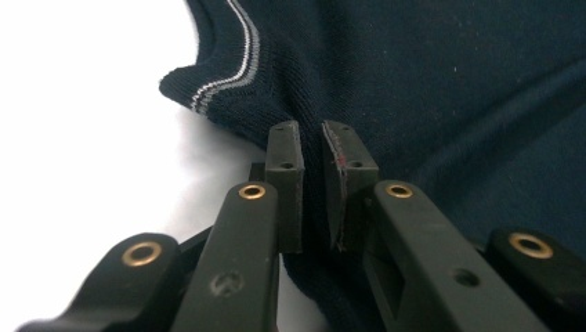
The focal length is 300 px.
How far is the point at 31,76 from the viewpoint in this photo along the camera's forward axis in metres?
0.150

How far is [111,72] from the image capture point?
0.528 feet

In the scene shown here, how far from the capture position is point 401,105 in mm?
190

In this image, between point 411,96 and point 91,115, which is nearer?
point 91,115

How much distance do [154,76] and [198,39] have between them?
0.125 feet

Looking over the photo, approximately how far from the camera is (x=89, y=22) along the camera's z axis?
0.569 feet

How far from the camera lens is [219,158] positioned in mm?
147

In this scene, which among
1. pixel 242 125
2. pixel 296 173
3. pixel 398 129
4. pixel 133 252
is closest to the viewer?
pixel 133 252

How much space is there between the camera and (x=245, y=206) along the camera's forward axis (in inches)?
2.90

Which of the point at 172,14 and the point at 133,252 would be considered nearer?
the point at 133,252

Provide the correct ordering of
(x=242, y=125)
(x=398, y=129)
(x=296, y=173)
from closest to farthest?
(x=296, y=173) → (x=242, y=125) → (x=398, y=129)

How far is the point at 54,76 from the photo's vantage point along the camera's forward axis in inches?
6.02

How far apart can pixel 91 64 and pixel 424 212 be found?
179mm

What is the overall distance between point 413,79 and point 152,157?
0.170m

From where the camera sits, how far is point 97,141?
14.2 centimetres

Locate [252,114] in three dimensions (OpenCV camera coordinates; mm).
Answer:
(-19, -24, 142)

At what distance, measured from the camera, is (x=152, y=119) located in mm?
153

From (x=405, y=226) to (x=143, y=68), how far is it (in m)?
0.162

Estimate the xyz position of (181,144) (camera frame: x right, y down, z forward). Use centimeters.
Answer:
(-5.5, -1.0, 15.0)

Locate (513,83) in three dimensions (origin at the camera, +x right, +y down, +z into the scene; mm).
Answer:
(164, -60, 219)

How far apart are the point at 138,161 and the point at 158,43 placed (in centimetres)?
7.9

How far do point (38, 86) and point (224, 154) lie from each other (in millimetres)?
100

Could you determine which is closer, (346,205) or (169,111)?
(346,205)
